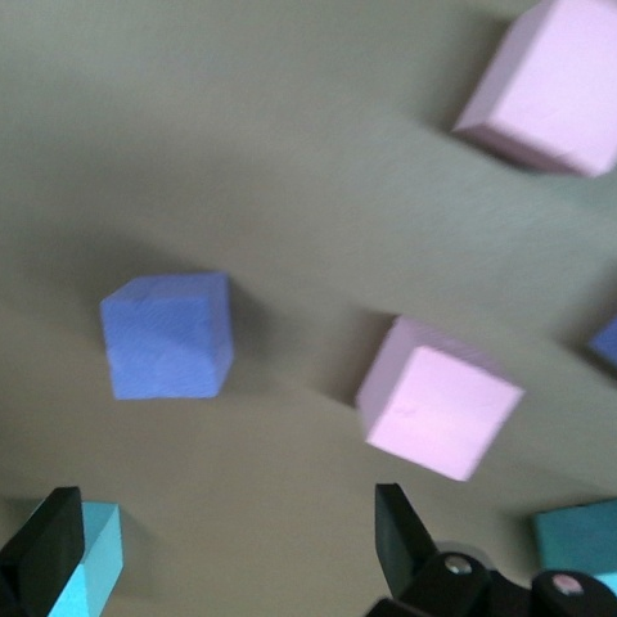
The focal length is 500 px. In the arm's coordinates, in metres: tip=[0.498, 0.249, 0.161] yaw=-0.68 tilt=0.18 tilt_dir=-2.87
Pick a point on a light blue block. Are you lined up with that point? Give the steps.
Light blue block: pixel (86, 591)
Going straight down, the gripper lands at: (270, 335)
Offset right in the image: about -0.117 m
Offset up in the image: about -0.158 m
Image right, in the arm's axes = (cos(yaw), sin(yaw)) = (cos(-0.68), sin(-0.68)) = (0.778, -0.629)
Image up, in the arm's axes = (-sin(yaw), cos(yaw)) = (0.629, 0.778)
Move = offset right * image right + offset up * image up = -0.117 * (0.778, -0.629) + (-0.158) * (0.629, 0.778) = (-0.190, -0.049) m
Goal = tip + move = (0.498, 0.249) + (-0.190, -0.049) = (0.308, 0.200) m
Distance to move = sqrt((-0.190)^2 + (-0.049)^2) = 0.196 m
Lined up (within 0.02 m)? 0.196 >= 0.02, so no
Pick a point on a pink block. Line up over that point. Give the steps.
Pink block: pixel (577, 73)
Going straight down, the gripper lands at: (270, 335)
Offset right in the image: about 0.141 m
Offset up in the image: about 0.142 m
Image right, in the arm's axes = (cos(yaw), sin(yaw)) = (cos(-0.68), sin(-0.68)) = (0.778, -0.629)
Image up, in the arm's axes = (-sin(yaw), cos(yaw)) = (0.629, 0.778)
Move = offset right * image right + offset up * image up = 0.141 * (0.778, -0.629) + 0.142 * (0.629, 0.778) = (0.199, 0.022) m
Goal = tip + move = (0.498, 0.249) + (0.199, 0.022) = (0.697, 0.271) m
Distance to move = sqrt(0.199^2 + 0.022^2) = 0.200 m
Lined up before the move (within 0.02 m)? 0.200 >= 0.02, so no
